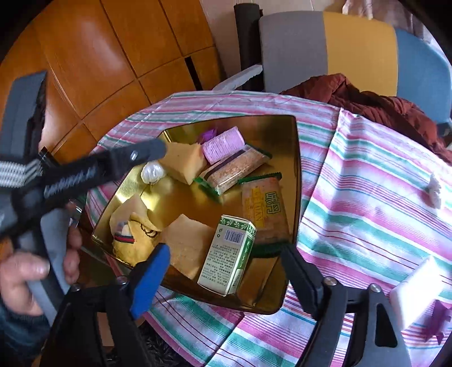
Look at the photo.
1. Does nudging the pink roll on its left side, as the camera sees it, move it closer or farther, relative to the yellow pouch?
farther
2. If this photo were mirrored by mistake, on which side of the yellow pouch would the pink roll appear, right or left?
left
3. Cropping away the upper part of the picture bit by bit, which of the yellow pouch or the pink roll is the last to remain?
the yellow pouch
